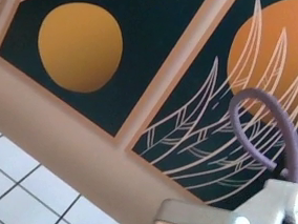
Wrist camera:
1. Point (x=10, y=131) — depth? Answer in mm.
around 886mm
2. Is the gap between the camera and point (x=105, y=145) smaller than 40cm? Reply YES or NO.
NO
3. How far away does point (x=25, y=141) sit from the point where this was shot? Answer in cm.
around 88.3cm
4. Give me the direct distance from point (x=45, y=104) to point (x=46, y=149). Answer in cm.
around 10.0cm
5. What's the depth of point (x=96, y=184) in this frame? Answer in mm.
around 870mm
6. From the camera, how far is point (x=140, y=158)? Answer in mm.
around 836mm
